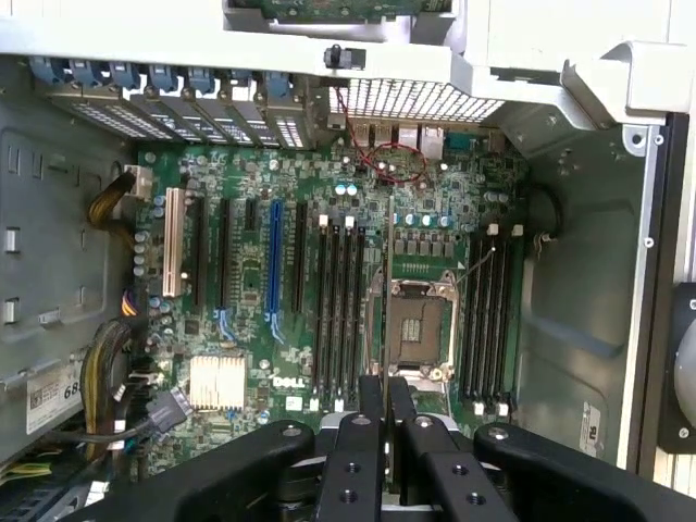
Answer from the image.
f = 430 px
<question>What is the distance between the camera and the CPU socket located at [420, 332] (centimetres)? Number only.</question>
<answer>36</answer>
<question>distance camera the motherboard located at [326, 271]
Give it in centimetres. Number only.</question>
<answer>35</answer>
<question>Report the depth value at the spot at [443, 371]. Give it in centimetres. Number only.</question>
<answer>36</answer>
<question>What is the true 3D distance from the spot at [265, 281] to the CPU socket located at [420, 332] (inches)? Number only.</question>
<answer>5</answer>
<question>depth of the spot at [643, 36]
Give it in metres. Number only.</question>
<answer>0.37</answer>
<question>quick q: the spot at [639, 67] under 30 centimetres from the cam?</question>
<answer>Yes.</answer>
